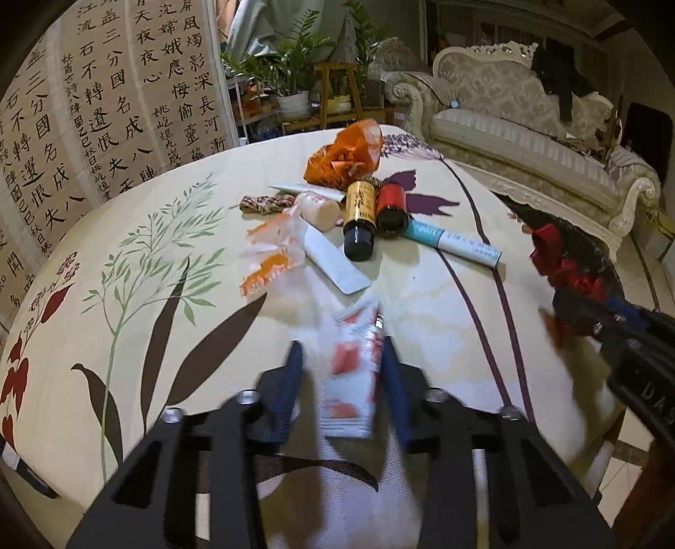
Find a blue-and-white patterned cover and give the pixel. blue-and-white patterned cover not found
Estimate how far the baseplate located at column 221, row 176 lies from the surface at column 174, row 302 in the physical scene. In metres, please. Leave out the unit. not in frame
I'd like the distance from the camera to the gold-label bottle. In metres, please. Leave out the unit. 0.172
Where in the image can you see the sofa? column 527, row 138
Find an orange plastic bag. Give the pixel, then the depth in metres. column 346, row 155, 0.214 m
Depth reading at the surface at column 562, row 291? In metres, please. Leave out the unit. 0.105
